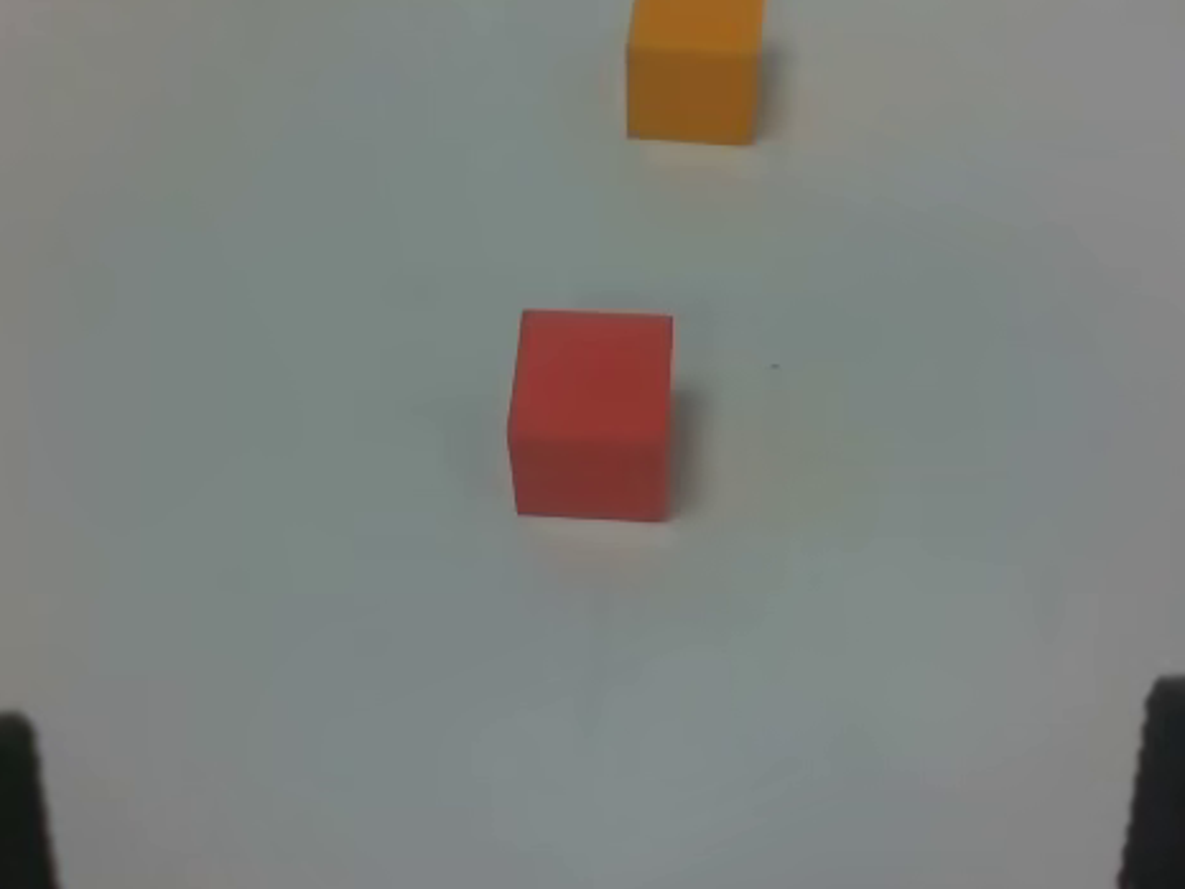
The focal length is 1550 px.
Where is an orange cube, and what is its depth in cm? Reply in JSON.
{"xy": [696, 49], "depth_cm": 46.7}
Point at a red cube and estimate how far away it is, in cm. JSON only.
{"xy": [592, 413], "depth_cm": 38.7}
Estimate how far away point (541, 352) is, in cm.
39.8
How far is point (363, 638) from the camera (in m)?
0.393
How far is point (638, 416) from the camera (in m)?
0.386
